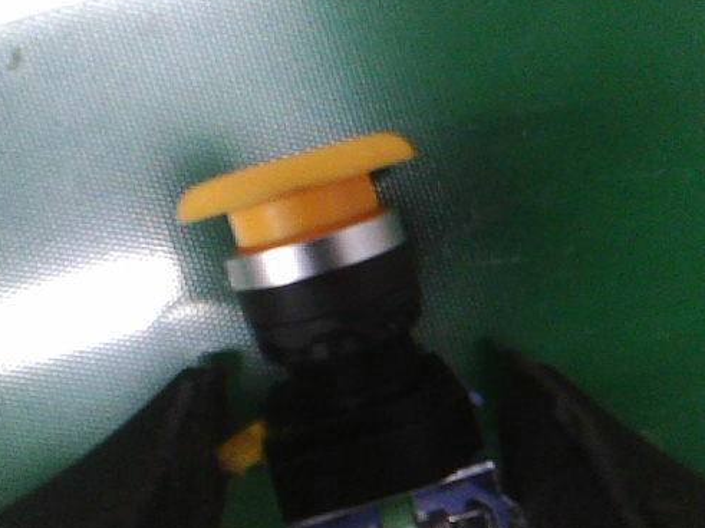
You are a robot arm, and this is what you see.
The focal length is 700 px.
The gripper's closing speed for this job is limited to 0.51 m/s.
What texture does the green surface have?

A fine, dotted weave

Distance of the green belt at pixel (619,155) from the lens?

The camera is 137 mm from the green belt at pixel (619,155).

In this picture, how far from the camera is pixel (487,415)?

I'd estimate 136 mm.

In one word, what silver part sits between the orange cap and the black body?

Ring

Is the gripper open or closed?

Open, fingers apart

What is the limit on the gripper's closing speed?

The closing speed is limited to 0.51 m/s.

